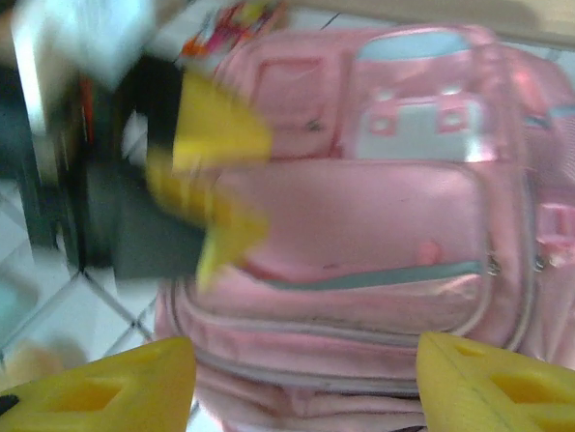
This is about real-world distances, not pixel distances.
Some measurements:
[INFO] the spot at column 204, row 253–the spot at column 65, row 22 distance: 4 in
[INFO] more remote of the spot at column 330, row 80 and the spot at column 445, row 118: The spot at column 330, row 80
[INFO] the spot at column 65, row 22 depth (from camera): 5 in
